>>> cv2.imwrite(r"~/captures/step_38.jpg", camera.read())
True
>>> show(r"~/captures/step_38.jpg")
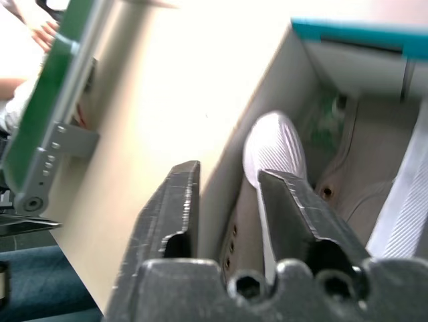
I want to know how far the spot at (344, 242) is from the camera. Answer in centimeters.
5.9 cm.
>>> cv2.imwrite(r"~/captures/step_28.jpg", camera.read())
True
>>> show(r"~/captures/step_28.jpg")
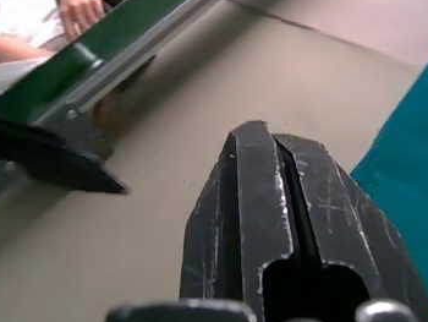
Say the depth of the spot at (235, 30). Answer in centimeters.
48.7 cm.
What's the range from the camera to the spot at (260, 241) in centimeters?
6.6 cm.
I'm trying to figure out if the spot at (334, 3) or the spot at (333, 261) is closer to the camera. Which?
The spot at (333, 261).
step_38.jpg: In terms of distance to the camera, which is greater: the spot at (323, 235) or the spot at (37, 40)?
The spot at (37, 40).
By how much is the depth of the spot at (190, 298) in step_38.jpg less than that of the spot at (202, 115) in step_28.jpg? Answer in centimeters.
37.5 cm.
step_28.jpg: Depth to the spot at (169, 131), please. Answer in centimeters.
42.5 cm.
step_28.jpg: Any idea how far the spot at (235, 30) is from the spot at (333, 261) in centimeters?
44.8 cm.
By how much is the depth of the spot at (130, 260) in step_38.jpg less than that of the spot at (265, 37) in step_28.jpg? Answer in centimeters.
40.2 cm.
